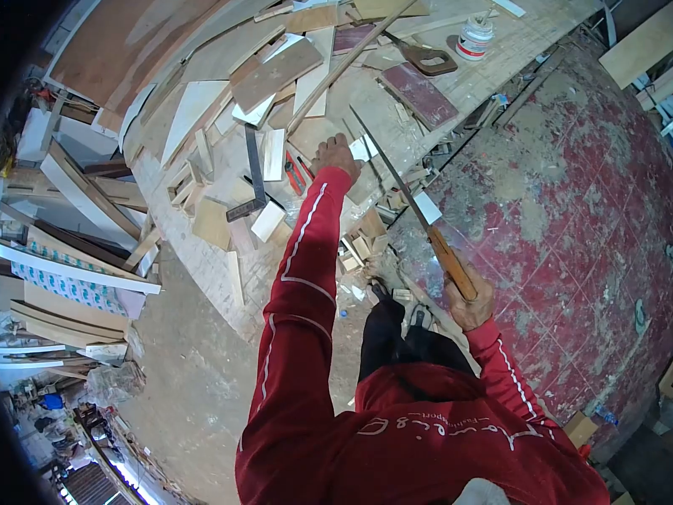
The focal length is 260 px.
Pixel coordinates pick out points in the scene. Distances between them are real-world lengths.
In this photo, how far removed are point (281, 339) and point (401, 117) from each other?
52.8cm

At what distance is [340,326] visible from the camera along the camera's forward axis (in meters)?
1.32

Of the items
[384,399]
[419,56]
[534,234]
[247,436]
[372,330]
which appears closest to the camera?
[247,436]

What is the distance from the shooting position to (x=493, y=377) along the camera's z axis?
0.32 m

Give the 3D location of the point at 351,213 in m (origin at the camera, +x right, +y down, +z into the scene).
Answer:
(0.033, -0.085, 0.568)

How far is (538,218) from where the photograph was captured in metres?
0.98

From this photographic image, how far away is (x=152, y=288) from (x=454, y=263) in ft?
7.10

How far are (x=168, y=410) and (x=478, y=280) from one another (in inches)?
102.50

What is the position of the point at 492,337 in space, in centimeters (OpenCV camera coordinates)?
(23.8, 13.2, 33.4)

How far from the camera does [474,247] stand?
1065 millimetres

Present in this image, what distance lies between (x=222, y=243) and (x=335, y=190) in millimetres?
380

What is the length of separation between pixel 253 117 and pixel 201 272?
0.43 m

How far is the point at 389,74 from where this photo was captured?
50.2 cm

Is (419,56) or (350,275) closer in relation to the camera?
(419,56)

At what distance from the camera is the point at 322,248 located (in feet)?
1.24

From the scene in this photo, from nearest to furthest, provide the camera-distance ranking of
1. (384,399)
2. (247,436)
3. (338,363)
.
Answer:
(247,436) → (384,399) → (338,363)

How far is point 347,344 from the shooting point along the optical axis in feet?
4.30

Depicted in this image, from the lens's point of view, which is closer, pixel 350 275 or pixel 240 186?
pixel 240 186

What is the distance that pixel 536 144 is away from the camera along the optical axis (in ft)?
3.15

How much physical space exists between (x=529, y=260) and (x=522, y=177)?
42.0 centimetres

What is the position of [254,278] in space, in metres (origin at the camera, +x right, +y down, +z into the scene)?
(-0.209, 0.064, 0.630)

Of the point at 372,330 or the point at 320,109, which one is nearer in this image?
the point at 320,109

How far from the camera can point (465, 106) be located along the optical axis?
49.7 cm
